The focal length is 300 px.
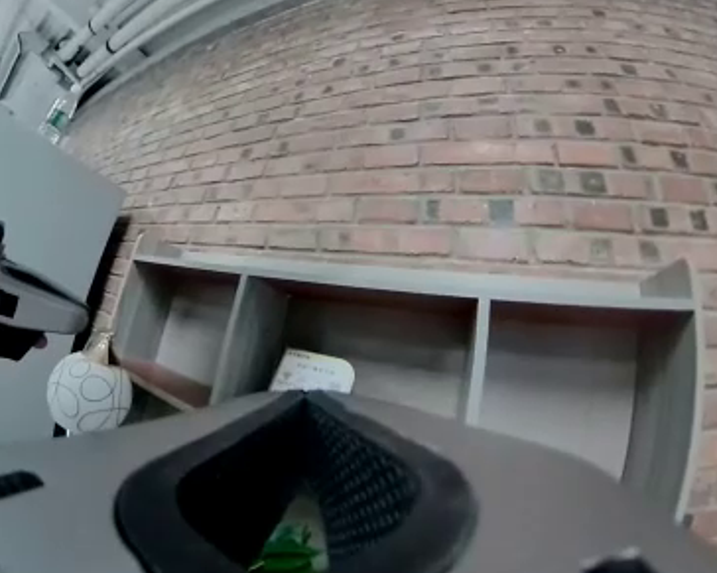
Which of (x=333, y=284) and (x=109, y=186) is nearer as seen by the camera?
(x=333, y=284)

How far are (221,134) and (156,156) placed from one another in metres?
0.340

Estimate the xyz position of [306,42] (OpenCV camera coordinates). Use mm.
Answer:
(-146, -803, 769)

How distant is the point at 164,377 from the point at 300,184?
1.602 ft

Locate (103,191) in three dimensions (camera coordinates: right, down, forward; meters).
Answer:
(-0.754, -0.267, 0.649)

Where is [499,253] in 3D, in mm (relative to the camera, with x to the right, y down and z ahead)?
(226, -49, 461)

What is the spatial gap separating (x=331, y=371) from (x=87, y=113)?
2.785 m

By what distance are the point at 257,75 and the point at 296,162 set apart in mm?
483

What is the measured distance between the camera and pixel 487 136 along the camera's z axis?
1.679ft

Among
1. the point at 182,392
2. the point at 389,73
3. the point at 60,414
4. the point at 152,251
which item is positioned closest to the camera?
the point at 60,414

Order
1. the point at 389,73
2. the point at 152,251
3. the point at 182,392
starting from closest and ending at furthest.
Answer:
the point at 182,392
the point at 152,251
the point at 389,73

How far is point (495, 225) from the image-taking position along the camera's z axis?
47.3cm

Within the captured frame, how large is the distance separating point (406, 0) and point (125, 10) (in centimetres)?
163.5

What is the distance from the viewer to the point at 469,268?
18.48 inches

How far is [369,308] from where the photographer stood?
1.591ft

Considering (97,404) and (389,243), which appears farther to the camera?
(389,243)

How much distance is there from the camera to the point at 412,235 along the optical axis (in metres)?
0.509

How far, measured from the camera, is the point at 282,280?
0.400 meters

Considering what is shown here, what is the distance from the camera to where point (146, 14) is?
2.884 ft

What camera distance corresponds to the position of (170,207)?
737 mm

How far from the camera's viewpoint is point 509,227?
0.465 metres

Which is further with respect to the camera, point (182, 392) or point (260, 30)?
point (260, 30)

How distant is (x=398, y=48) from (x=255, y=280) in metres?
0.708
